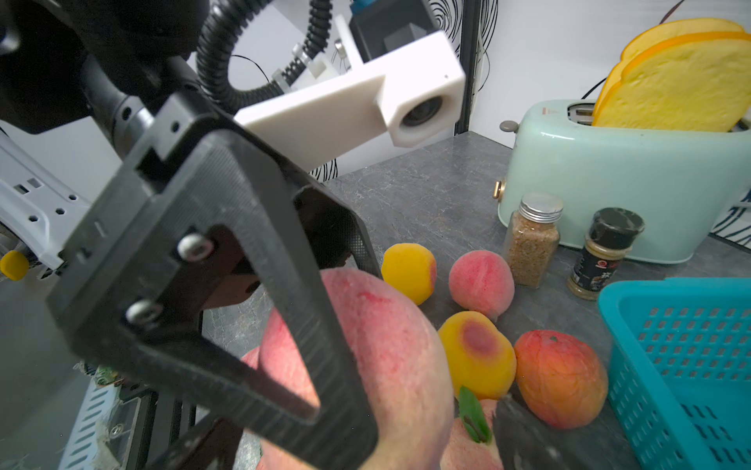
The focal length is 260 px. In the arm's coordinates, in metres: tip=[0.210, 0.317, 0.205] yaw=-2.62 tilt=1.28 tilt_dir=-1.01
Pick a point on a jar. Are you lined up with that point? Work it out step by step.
Jar: pixel (533, 237)
Going straight down, the gripper lands at: (369, 383)
Error right in the picture: about 0.173 m
Error up in the picture: about 0.187 m
Picture right, in the arm's axes = (cos(yaw), sin(yaw)) = (cos(-2.62), sin(-2.62)) = (-0.867, -0.498)
Picture up, in the arm's axes = (-sin(yaw), cos(yaw)) = (0.498, -0.867)
Move = error right * picture right + error up * picture up = 0.173 * (-0.867, -0.498) + 0.187 * (0.498, -0.867) = (-0.057, -0.248) m
Goal = tip + move = (0.210, 0.317) + (-0.057, -0.248) = (0.153, 0.069) m
Distance to move = sqrt((-0.057)^2 + (-0.248)^2) = 0.254 m
Lined up (within 0.02 m)? 0.254 >= 0.02, so no
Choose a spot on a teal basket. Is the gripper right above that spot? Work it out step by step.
Teal basket: pixel (679, 363)
Going straight down, the gripper lands at: (369, 383)
Error right in the picture: about 0.261 m
Error up in the picture: about 0.067 m
Picture right, in the arm's axes = (cos(yaw), sin(yaw)) = (cos(-2.62), sin(-2.62)) = (-0.867, -0.498)
Picture up, in the arm's axes = (-sin(yaw), cos(yaw)) = (0.498, -0.867)
Move = error right * picture right + error up * picture up = 0.261 * (-0.867, -0.498) + 0.067 * (0.498, -0.867) = (-0.193, -0.188) m
Goal = tip + move = (0.210, 0.317) + (-0.193, -0.188) = (0.017, 0.129) m
Distance to move = sqrt((-0.193)^2 + (-0.188)^2) = 0.269 m
Lined up (within 0.02 m)? 0.269 >= 0.02, so no
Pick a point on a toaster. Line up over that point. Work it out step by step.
Toaster: pixel (676, 177)
Going straight down, the gripper lands at: (369, 383)
Error right in the picture: about 0.318 m
Error up in the picture: about 0.210 m
Picture right, in the arm's axes = (cos(yaw), sin(yaw)) = (cos(-2.62), sin(-2.62)) = (-0.867, -0.498)
Picture up, in the arm's axes = (-sin(yaw), cos(yaw)) = (0.498, -0.867)
Move = error right * picture right + error up * picture up = 0.318 * (-0.867, -0.498) + 0.210 * (0.498, -0.867) = (-0.171, -0.340) m
Goal = tip + move = (0.210, 0.317) + (-0.171, -0.340) = (0.039, -0.023) m
Distance to move = sqrt((-0.171)^2 + (-0.340)^2) = 0.381 m
Lined up before moving (within 0.02 m)? 0.381 >= 0.02, so no
